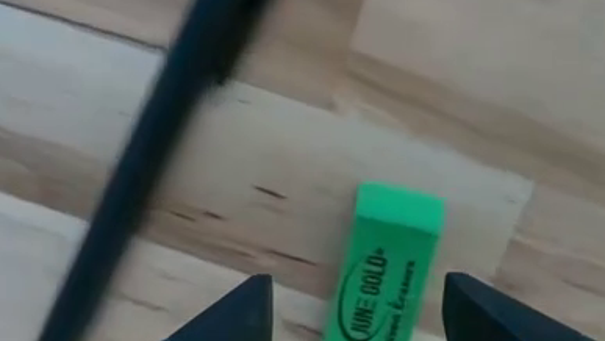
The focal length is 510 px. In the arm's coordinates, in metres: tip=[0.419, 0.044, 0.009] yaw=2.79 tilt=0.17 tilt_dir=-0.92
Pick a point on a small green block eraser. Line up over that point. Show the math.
Small green block eraser: at (383, 308)
Going straight down, the gripper lands at: (366, 281)
Offset right in the picture ≈ 0.004 m
Offset up in the picture ≈ -0.007 m
Picture right, in the arm's axes = (cos(yaw), sin(yaw)) = (cos(2.79), sin(2.79)) = (-0.939, 0.344)
Picture up, in the arm's axes = (-sin(yaw), cos(yaw)) = (-0.344, -0.939)
Move = offset right × picture right + offset up × picture up = 0.004 × (-0.939, 0.344) + (-0.007) × (-0.344, -0.939) = (-0.001, 0.008) m
New position = tip + move = (0.419, 0.044) + (-0.001, 0.008) = (0.418, 0.052) m
Length of the move = √((-0.001)² + 0.008²) = 0.008 m
Already lined up (within 0.02 m)? 0.008 < 0.02, so yes
